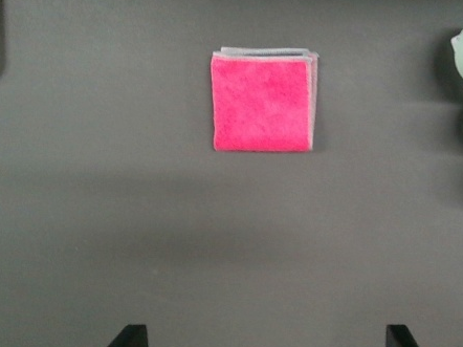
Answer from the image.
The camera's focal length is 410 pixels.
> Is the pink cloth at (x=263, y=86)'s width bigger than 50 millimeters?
Yes.
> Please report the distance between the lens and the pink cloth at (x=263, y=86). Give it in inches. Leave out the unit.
18.8
